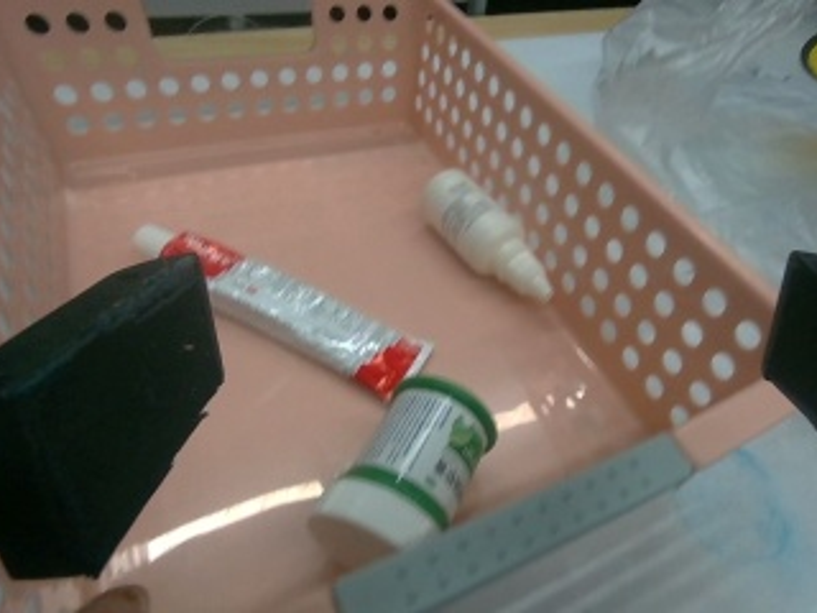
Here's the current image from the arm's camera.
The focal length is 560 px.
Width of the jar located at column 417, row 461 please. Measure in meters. Something like 0.032 m.
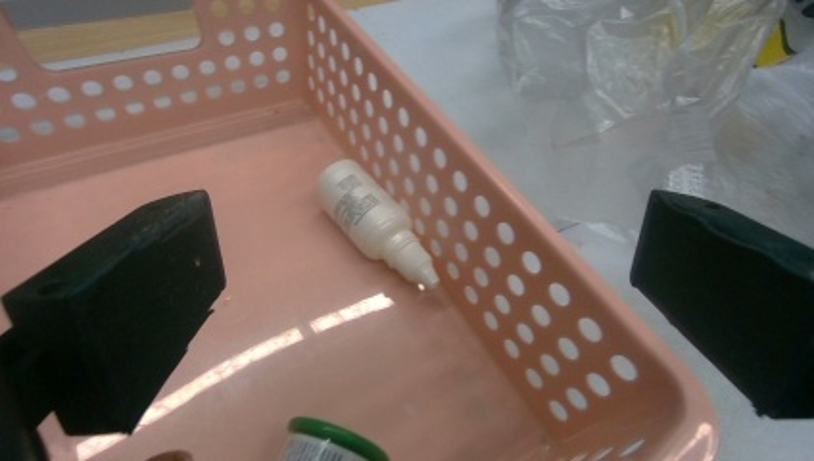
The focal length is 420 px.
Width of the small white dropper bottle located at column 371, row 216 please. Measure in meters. Something like 0.031 m.
